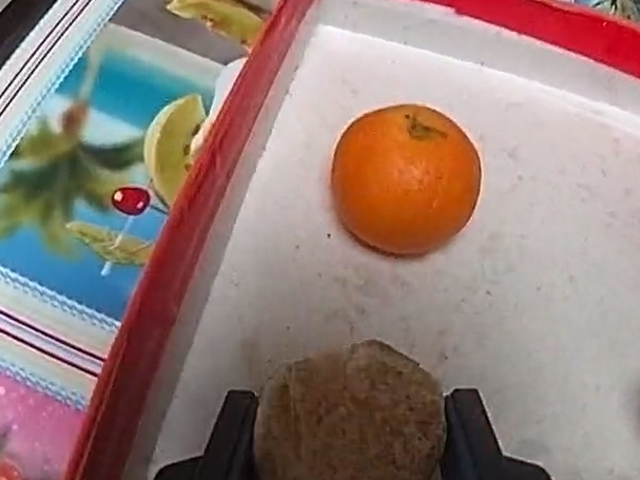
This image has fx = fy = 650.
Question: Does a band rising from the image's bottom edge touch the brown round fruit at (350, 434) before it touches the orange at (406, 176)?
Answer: Yes.

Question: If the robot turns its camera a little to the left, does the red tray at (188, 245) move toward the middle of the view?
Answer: Yes.

